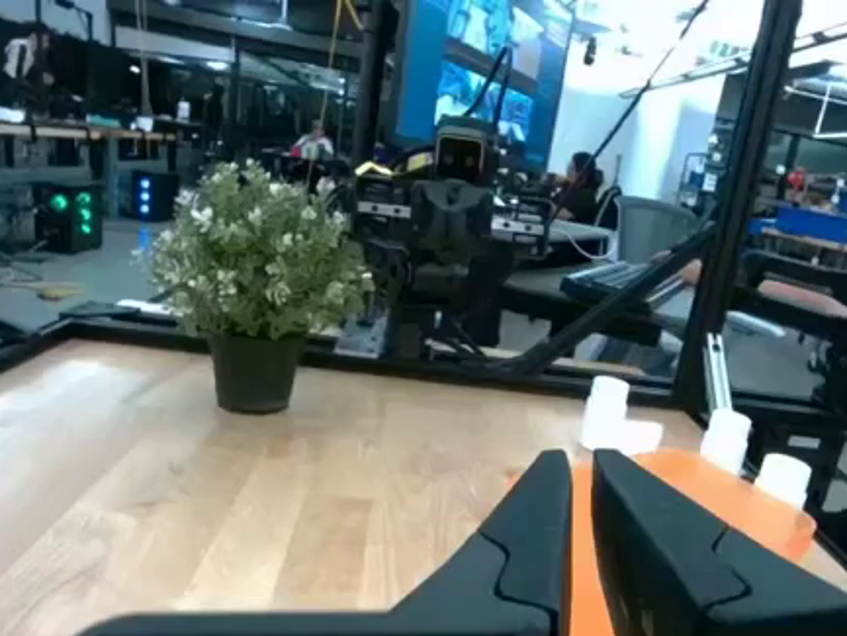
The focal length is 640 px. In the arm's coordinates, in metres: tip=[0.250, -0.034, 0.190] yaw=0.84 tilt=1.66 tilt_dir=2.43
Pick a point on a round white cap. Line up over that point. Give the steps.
Round white cap: pixel (783, 476)
Going straight down, the gripper lands: below the picture
Offset right in the picture ~ 0.204 m
Offset up in the picture ~ 0.318 m
Picture right, in the arm's axes = (cos(yaw), sin(yaw)) = (cos(0.84), sin(0.84)) = (0.667, 0.745)
Picture up, in the arm's axes = (-sin(yaw), cos(yaw)) = (-0.745, 0.667)
Move = offset right * picture right + offset up * picture up = 0.204 * (0.667, 0.745) + 0.318 * (-0.745, 0.667) = (-0.101, 0.364) m
Target = tip + move = (0.250, -0.034) + (-0.101, 0.364) = (0.149, 0.330) m
Distance to move = sqrt((-0.101)**2 + 0.364**2) = 0.378 m
Lined up before moving (within 0.02 m)? 0.378 >= 0.02, so no
